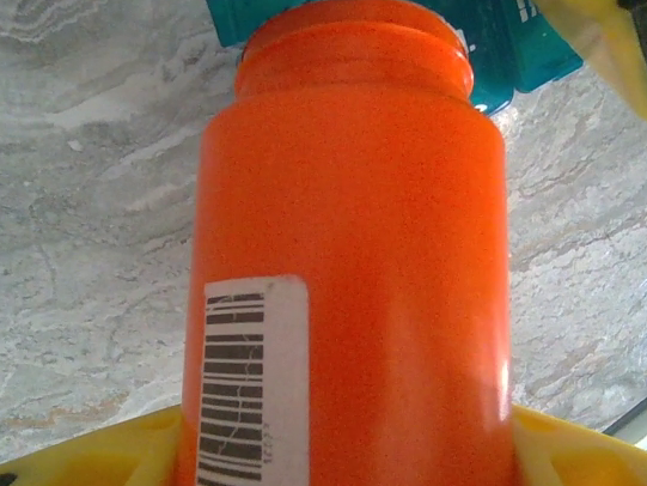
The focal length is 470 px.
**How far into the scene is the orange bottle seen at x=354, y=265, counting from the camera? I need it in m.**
~0.059 metres.

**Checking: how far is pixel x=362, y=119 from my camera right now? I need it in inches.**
~2.4 inches.

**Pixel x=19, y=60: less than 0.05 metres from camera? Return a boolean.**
False

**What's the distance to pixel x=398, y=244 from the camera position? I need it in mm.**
~60 millimetres.

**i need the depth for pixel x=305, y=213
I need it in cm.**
~6.1 centimetres.

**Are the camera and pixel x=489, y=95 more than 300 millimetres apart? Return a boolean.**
False

